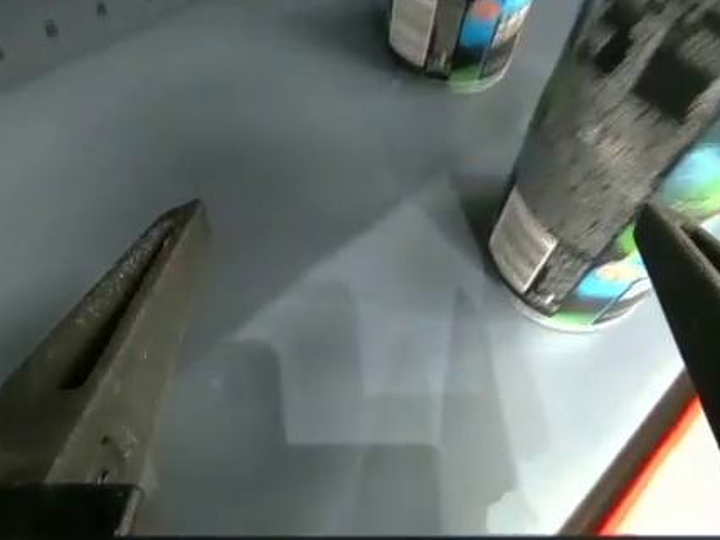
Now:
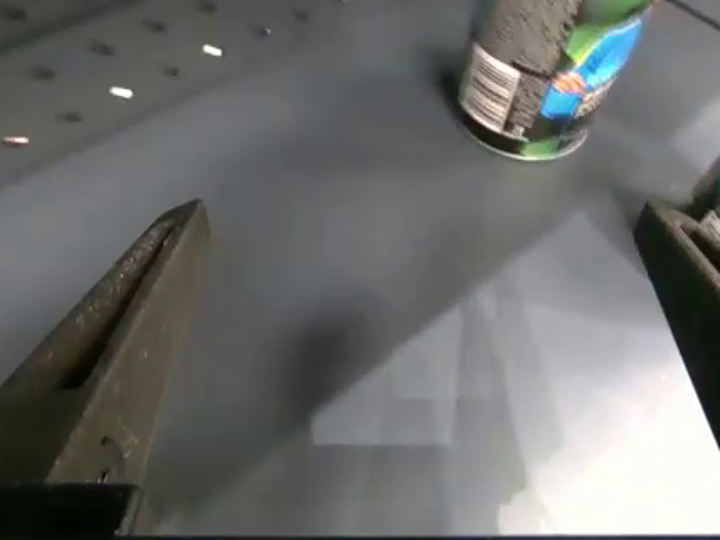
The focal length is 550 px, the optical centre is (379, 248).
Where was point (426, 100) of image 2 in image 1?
[355, 36]
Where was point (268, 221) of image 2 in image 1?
[199, 149]
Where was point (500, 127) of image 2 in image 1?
[423, 57]
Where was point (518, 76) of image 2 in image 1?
[436, 3]
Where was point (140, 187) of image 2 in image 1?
[69, 121]
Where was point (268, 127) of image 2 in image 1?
[198, 63]
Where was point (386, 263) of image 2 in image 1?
[315, 185]
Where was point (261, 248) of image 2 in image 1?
[193, 174]
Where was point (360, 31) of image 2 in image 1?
out of view
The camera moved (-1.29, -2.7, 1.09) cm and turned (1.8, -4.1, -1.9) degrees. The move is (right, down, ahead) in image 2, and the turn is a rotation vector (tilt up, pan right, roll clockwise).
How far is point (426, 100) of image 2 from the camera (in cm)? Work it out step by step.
Same point in image 1: (355, 36)
Lens distortion: small
Without the rotation = (355, 36) rotated by (-1.8, 4.1, 1.9) degrees = (401, 56)
Shift in y = 56 - 100 = -44 px
Pixels from centre = 56 - 248 = -192 px
Depth = (focal length * move down - pixels from centre * move ahead) / shift = (550 * (-2.7) - (-192) * 1.09) / (-44) = (-1485 - (-209.28)) / (-44) = -1275.72 / (-44) = 29.0 cm
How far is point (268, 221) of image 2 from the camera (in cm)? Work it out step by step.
Same point in image 1: (199, 149)
Lens distortion: small
Without the rotation = (199, 149) rotated by (-1.8, 4.1, 1.9) degrees = (245, 163)
Shift in y = 163 - 221 = -58 px
Pixels from centre = 163 - 248 = -85 px
Depth = (focal length * move down - pixels from centre * move ahead) / shift = (550 * (-2.7) - (-85) * 1.09) / (-58) = (-1485 - (-92.65)) / (-58) = -1392.35 / (-58) = 24.0 cm
